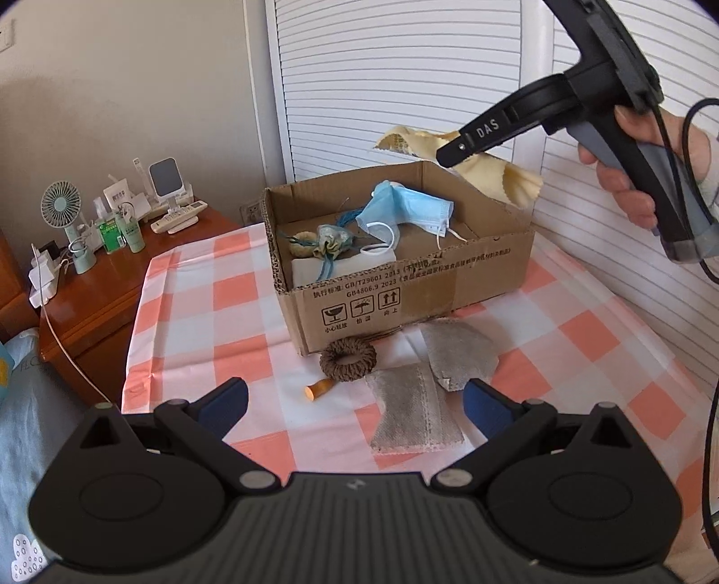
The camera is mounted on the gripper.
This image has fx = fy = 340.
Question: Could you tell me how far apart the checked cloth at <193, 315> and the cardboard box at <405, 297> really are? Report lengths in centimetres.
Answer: 23.7 centimetres

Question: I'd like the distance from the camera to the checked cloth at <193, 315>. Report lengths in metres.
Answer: 0.353 metres

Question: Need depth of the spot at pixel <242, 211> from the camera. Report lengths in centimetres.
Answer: 104.5 centimetres

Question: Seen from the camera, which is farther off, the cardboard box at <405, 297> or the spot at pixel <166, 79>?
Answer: the spot at pixel <166, 79>

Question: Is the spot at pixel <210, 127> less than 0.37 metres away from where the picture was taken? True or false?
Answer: false

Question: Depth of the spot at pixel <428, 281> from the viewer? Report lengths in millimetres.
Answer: 287 millimetres

